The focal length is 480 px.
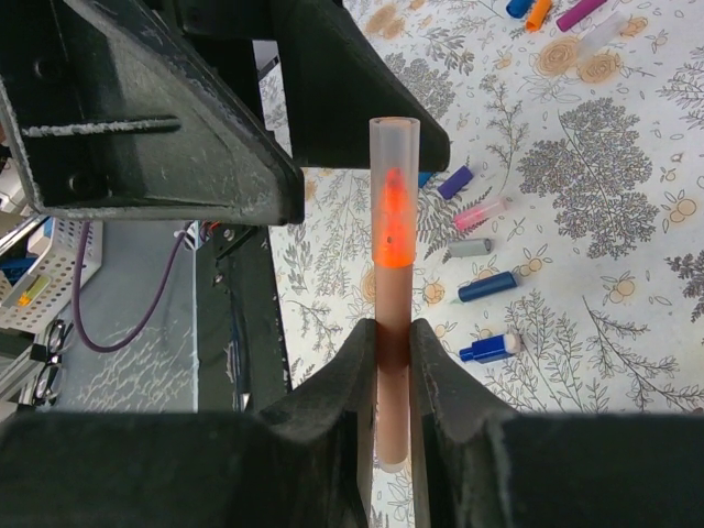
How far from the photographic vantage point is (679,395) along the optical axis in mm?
232

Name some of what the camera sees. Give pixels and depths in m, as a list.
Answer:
- held pen (392, 319): 0.138 m

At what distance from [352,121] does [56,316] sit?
88.0 cm

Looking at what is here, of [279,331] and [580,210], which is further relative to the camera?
[279,331]

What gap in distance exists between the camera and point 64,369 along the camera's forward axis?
75.9cm

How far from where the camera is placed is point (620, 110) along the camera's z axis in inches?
12.61

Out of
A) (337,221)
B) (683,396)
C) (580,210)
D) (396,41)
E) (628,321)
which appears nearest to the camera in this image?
(683,396)

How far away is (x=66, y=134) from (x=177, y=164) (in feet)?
0.125

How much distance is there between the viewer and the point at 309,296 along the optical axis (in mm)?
457

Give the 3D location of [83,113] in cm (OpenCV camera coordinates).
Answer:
(-7.7, -4.3, 14.4)

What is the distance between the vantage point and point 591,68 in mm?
352

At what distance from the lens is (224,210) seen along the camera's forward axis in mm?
121

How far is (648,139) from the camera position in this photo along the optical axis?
0.299 meters

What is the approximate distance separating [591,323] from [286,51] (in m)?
0.226

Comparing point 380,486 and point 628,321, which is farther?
point 380,486

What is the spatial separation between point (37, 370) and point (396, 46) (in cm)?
74.1

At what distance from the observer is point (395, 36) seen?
548 mm

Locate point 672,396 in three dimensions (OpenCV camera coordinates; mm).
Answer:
(169, 70, 233)
